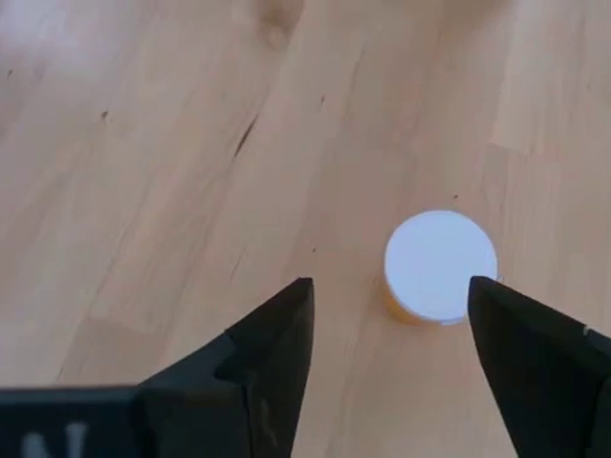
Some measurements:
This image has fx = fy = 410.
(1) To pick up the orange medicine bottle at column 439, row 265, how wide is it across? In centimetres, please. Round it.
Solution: ~4 centimetres
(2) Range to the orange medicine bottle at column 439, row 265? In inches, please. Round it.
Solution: ~6 inches
